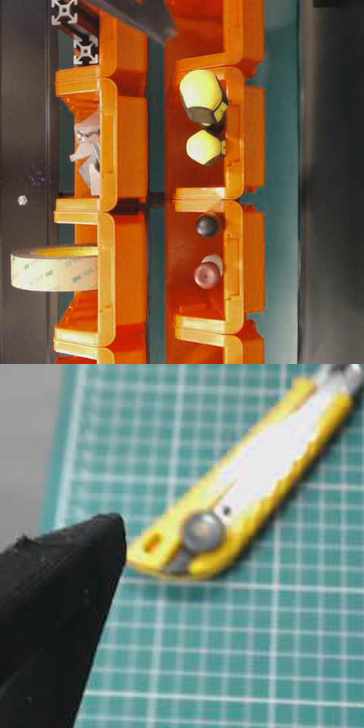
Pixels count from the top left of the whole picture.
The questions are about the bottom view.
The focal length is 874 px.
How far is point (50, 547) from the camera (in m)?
0.12
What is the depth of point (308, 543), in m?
0.38
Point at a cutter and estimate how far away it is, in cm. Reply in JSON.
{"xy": [255, 466], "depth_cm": 38.1}
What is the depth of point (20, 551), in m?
0.12
